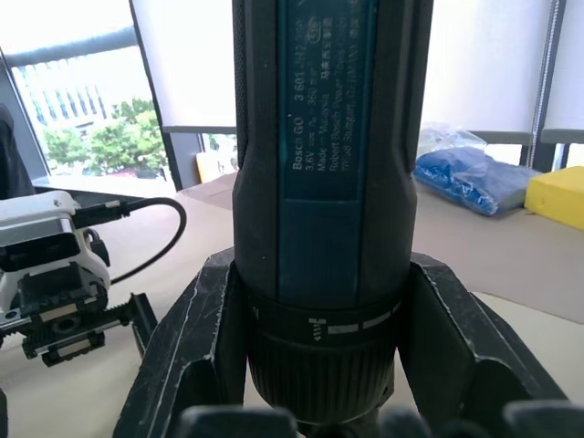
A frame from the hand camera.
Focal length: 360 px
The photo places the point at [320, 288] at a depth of 6.7 centimetres.
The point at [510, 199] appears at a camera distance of 48.4 centimetres.
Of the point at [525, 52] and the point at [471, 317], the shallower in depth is the point at [471, 317].
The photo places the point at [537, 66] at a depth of 68.9 centimetres.
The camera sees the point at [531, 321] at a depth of 30.4 centimetres.
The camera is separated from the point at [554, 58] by 66.8 centimetres.
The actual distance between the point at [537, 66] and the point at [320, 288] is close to 83.7 centimetres.
